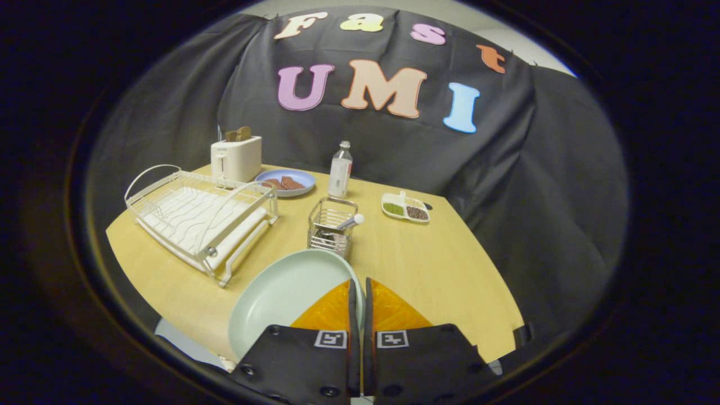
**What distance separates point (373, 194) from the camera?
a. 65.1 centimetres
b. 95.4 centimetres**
a.

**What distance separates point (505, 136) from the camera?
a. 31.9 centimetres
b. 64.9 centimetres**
b.

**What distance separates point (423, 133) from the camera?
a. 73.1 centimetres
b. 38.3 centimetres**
a.

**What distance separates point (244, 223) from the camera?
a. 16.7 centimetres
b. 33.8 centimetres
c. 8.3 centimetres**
b.

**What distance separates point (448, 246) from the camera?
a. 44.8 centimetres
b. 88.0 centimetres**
a.

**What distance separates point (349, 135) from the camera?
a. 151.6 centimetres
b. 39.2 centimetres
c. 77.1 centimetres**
c.

